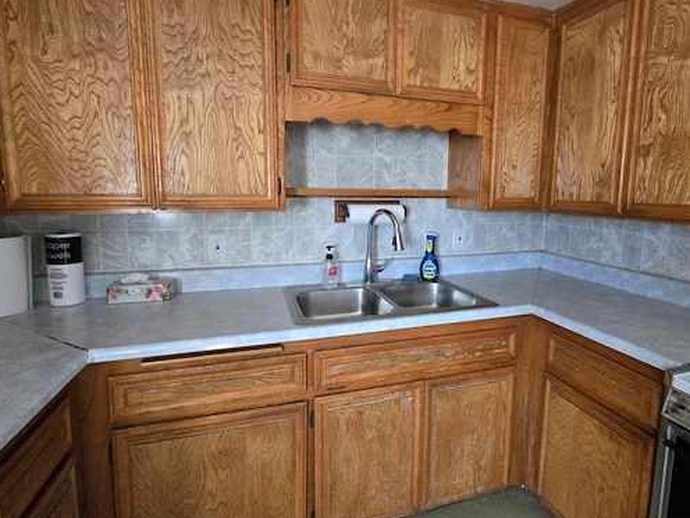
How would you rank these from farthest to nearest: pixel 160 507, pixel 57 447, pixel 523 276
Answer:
1. pixel 523 276
2. pixel 160 507
3. pixel 57 447

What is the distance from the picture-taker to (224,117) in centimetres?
147

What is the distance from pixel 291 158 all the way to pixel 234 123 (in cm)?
42

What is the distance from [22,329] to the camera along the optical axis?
137 centimetres

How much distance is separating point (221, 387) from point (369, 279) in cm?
88

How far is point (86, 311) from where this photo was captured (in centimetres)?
157

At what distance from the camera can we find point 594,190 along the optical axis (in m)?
1.63

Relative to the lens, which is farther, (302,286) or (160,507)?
(302,286)

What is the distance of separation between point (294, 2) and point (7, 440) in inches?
60.7

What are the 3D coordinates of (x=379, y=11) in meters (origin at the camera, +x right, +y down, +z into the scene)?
(0.14, -1.01, 1.54)

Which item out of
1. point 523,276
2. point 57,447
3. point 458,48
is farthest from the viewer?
point 523,276

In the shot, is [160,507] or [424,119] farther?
[424,119]

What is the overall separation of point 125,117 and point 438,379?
1524mm

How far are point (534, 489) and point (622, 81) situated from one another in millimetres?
1776

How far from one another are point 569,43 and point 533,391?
1598mm

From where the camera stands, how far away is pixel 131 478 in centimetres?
134

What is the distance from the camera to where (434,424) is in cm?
163

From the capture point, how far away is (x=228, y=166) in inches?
59.3

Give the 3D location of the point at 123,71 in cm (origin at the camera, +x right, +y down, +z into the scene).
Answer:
(-76, -65, 137)

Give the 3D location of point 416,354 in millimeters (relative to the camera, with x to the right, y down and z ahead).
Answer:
(289, 373, 1555)

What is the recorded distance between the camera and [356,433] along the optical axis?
1.54 m

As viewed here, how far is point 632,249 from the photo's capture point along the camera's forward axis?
1.79 meters
